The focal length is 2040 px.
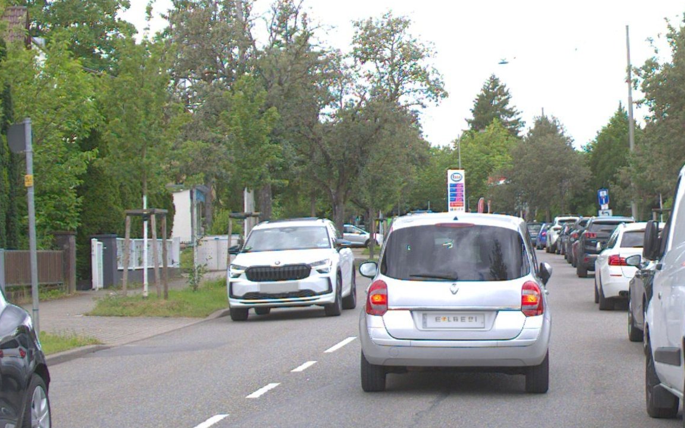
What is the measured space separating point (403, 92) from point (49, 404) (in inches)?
2239

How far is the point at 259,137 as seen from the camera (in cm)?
4884

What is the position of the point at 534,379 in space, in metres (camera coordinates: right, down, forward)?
(1.64, 1.41, 17.44)

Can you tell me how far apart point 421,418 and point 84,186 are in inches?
1094

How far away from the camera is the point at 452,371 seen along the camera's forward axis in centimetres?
1680

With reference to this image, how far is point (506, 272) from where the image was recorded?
660 inches

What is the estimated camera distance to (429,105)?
231 ft

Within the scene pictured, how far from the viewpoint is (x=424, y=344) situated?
55.1ft

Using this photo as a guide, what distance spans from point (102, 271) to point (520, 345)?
32.4m

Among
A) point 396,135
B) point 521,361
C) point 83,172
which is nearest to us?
point 521,361

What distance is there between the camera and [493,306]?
16.8 meters

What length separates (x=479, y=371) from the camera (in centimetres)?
1680

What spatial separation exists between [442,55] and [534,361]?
183 ft

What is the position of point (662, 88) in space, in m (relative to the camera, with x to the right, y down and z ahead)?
(8.15, -3.18, 51.73)

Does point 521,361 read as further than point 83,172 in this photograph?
No

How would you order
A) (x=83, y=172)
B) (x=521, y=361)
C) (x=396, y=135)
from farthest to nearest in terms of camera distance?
(x=396, y=135), (x=83, y=172), (x=521, y=361)

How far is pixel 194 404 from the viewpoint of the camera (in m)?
17.9

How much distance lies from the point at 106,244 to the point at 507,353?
3247cm

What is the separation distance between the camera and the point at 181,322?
34717 millimetres

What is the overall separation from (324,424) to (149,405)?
285 centimetres

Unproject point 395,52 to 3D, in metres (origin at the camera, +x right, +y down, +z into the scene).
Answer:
(1.92, -5.78, 73.62)

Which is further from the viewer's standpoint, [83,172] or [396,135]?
[396,135]
